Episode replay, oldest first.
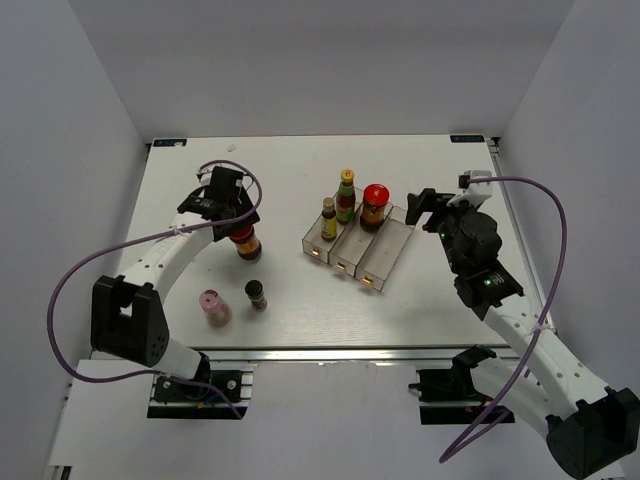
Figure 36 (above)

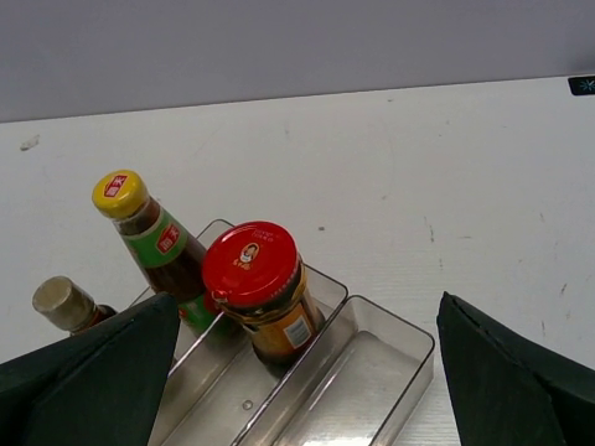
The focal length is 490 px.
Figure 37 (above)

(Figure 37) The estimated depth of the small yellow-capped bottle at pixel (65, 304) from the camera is 31.7 cm.
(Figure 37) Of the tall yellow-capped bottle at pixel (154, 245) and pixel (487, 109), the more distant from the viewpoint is pixel (487, 109).
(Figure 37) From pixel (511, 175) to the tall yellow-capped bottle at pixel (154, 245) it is 35.9 cm.
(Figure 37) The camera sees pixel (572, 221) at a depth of 44.0 cm.
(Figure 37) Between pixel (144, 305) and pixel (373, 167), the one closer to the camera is pixel (144, 305).
